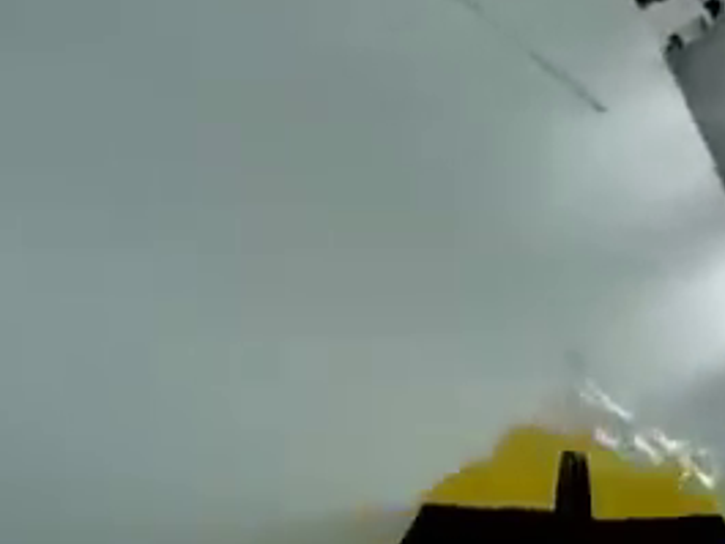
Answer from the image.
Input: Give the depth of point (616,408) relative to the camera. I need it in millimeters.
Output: 294 mm.
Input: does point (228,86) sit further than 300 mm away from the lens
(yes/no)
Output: No.
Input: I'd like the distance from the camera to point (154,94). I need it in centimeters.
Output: 18.5 cm.
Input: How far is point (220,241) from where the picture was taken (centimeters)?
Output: 18.4 cm.
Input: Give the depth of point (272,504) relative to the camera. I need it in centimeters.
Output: 15.8 cm.
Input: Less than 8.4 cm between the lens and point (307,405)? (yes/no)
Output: No.
